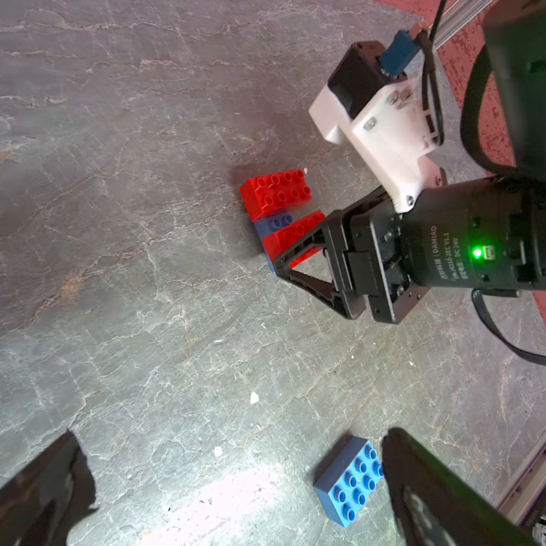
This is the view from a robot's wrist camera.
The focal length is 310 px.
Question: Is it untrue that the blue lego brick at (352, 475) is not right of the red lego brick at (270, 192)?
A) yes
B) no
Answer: A

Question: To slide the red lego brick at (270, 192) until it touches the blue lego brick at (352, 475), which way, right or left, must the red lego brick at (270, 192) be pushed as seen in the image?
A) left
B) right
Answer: B

